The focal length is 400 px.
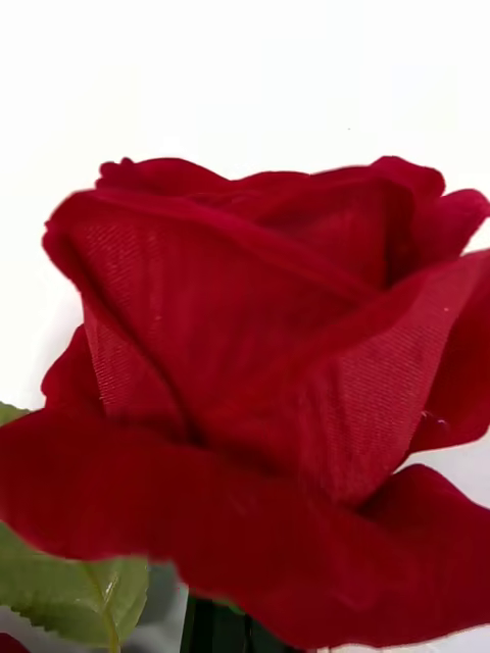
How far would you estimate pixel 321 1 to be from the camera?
0.492ft
